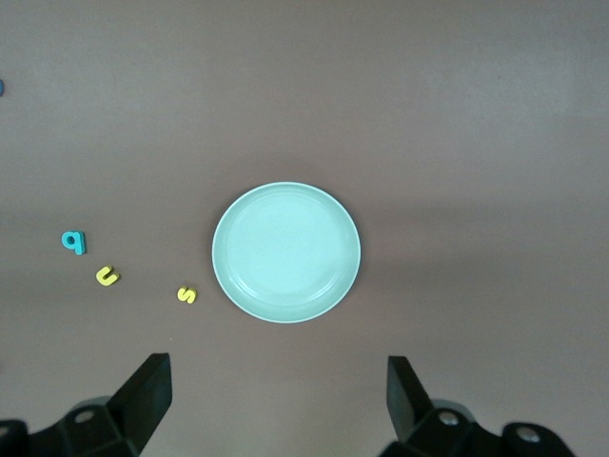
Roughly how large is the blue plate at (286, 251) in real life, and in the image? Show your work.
Physical size ≈ 19.7 cm
Opposite edges: (212, 252), (360, 252)
Size in the image = 360 − 212 = 148 px
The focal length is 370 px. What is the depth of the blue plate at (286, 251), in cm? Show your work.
Distance from the camera = focal length × physical size / size in the image = 370 × 19.7 / 148 = 49.2 cm
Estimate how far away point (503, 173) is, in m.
0.50
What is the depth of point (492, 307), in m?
0.55
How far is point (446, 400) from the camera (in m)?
0.59
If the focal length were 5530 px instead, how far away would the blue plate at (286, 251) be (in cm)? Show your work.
Distance from the camera = focal length × physical size / size in the image = 5530 × 19.7 / 148 = 736.1 cm
